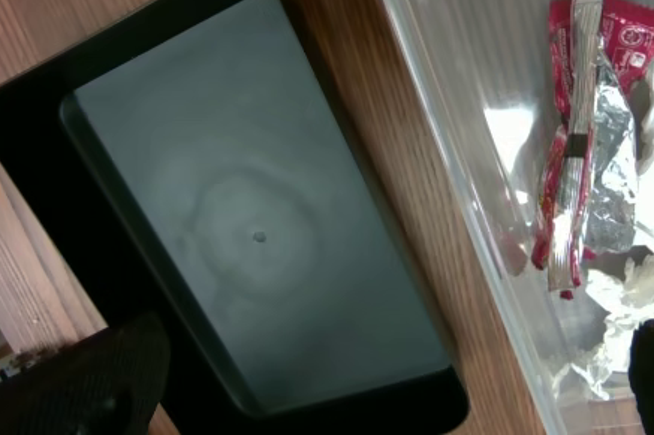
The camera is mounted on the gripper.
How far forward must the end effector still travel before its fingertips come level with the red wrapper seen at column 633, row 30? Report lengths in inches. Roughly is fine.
5 inches

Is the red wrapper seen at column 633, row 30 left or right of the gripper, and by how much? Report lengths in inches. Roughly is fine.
4 inches right

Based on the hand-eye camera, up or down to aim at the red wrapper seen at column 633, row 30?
Up

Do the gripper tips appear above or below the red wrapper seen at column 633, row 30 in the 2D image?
Below

